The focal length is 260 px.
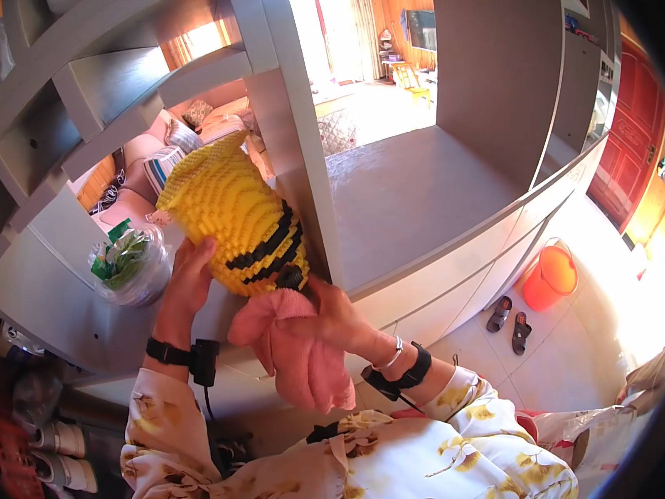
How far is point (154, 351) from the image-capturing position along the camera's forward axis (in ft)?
0.81

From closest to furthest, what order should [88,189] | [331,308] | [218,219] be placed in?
[218,219] → [331,308] → [88,189]

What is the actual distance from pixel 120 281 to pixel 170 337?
0.16m

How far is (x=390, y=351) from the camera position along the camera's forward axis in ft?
0.94

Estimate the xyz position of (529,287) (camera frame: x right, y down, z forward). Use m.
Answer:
(1.245, 0.252, 1.241)

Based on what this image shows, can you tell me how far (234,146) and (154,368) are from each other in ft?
0.98

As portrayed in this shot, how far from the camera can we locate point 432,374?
0.29 metres

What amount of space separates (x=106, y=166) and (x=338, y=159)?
163.6cm

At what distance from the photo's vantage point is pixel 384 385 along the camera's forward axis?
32.1 cm

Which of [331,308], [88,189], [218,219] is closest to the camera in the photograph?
[218,219]

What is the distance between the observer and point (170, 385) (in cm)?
23.7

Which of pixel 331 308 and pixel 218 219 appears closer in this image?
pixel 218 219

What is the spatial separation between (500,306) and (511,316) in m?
0.12

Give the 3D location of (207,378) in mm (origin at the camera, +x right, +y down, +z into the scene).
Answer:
(-166, 181, 289)

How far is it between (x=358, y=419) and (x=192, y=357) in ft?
1.11

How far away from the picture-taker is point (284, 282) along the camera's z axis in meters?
0.30

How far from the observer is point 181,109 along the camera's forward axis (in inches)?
105.48

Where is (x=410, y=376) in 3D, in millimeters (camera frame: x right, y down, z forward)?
(104, 162, 288)

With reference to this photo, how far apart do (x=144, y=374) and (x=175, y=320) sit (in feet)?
0.29

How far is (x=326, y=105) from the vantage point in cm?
182.0

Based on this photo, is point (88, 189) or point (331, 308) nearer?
point (331, 308)

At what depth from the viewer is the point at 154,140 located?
1550mm
